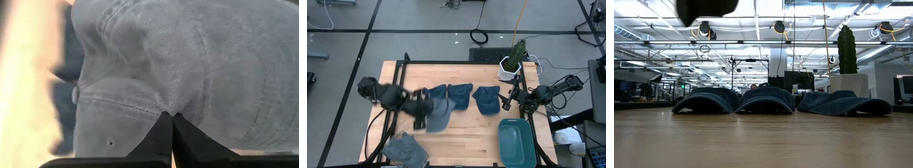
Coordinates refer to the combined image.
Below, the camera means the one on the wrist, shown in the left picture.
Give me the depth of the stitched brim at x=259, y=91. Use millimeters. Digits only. 143
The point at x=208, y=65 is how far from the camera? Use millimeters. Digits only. 138
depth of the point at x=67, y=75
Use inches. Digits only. 15.7
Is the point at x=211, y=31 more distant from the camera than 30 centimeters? nope
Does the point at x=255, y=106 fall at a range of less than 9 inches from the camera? yep
